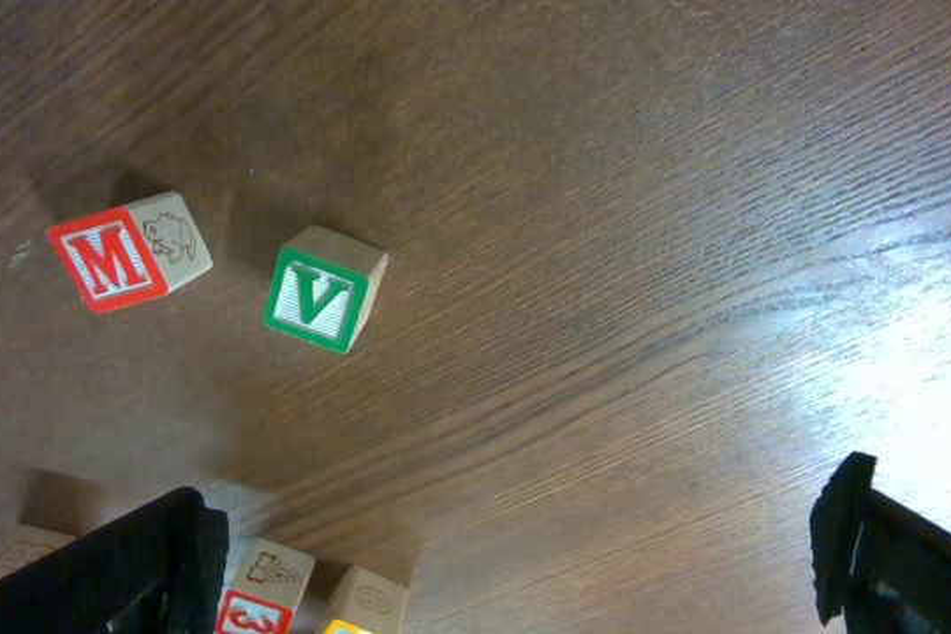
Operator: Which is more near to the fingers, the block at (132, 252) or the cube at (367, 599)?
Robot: Should be the block.
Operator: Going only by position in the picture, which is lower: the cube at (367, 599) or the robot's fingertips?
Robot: The cube at (367, 599) is lower in the picture.
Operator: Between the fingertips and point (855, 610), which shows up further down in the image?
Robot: Point (855, 610) is further down in the image.
